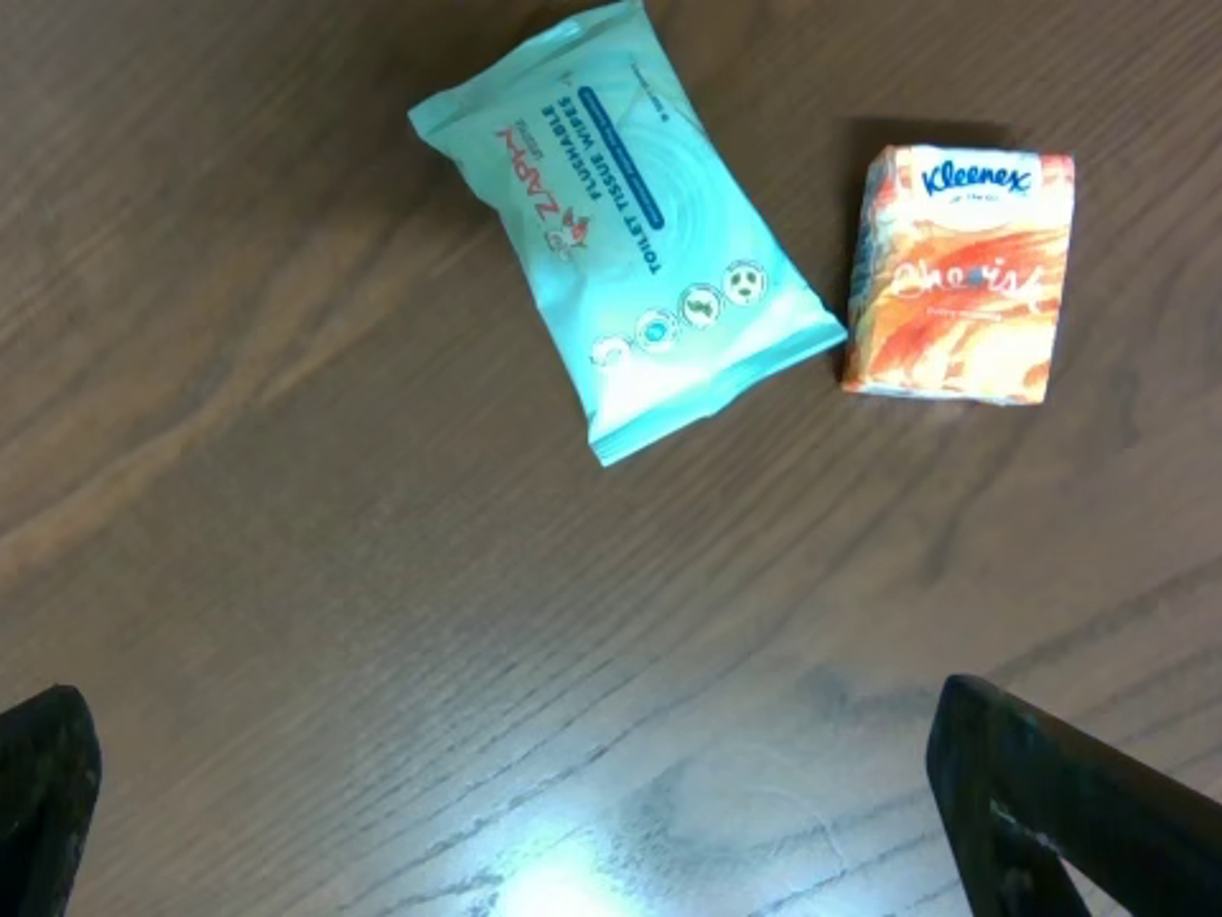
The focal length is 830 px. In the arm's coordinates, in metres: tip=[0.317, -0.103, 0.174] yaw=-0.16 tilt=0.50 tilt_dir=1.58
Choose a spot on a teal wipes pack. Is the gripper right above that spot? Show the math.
Teal wipes pack: at (678, 306)
Where the gripper would land: (554, 594)
Offset right in the image ≈ 0.039 m
Offset up in the image ≈ 0.090 m
Image right, in the arm's axes = (cos(yaw), sin(yaw)) = (cos(-0.16), sin(-0.16)) = (0.987, -0.159)
Image up, in the arm's axes = (-sin(yaw), cos(yaw)) = (0.159, 0.987)
Move = offset right × image right + offset up × image up = 0.039 × (0.987, -0.159) + 0.090 × (0.159, 0.987) = (0.053, 0.083) m
Target = tip + move = (0.317, -0.103) + (0.053, 0.083) = (0.370, -0.020) m
Length of the move = √(0.053² + 0.083²) = 0.098 m
Lined up (within 0.02 m)? 0.098 ≥ 0.02, so no
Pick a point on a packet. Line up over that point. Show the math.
Packet: at (968, 207)
Where the gripper would land: (554, 594)
Offset right in the image ≈ 0.122 m
Offset up in the image ≈ 0.117 m
Image right, in the arm's axes = (cos(yaw), sin(yaw)) = (cos(-0.16), sin(-0.16)) = (0.987, -0.159)
Image up, in the arm's axes = (-sin(yaw), cos(yaw)) = (0.159, 0.987)
Move = offset right × image right + offset up × image up = 0.122 × (0.987, -0.159) + 0.117 × (0.159, 0.987) = (0.139, 0.096) m
Target = tip + move = (0.317, -0.103) + (0.139, 0.096) = (0.456, -0.007) m
Length of the move = √(0.139² + 0.096²) = 0.169 m
Already lined up (within 0.02 m)? 0.169 ≥ 0.02, so no
